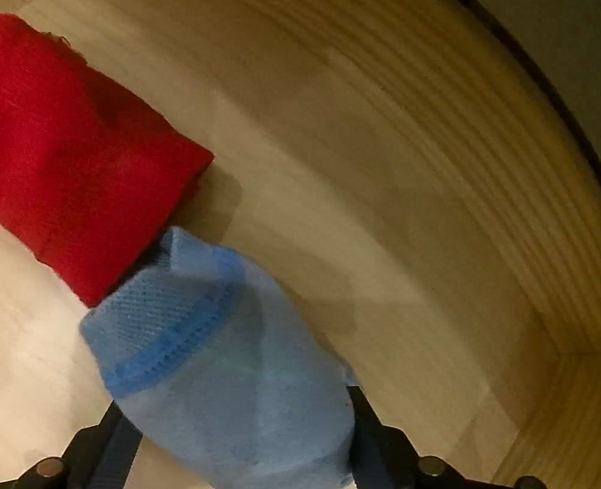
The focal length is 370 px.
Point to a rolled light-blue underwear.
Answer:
[228,371]

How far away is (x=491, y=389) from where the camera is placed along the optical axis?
16.5 cm

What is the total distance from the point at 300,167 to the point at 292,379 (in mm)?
91

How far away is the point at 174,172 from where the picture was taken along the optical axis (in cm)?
9.7

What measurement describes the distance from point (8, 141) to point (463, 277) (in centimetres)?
18.8

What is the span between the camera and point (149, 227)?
92mm

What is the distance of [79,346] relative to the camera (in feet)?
0.358

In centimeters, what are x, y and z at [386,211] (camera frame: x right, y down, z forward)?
(3.9, -1.5, 16.2)

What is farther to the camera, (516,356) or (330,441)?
(516,356)

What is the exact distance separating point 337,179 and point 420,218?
1.72 inches

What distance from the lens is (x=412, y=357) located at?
15.2cm

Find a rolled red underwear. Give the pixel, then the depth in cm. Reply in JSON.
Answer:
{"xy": [41, 154], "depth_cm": 7.7}

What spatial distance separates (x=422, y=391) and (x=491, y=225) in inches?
3.61

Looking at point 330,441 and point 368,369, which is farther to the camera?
point 368,369

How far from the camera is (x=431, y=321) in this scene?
15.9cm

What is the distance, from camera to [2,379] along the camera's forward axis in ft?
0.311

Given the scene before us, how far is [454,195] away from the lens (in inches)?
6.96

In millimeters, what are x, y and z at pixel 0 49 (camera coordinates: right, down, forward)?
(-80, -61, 69)

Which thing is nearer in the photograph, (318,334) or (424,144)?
(318,334)
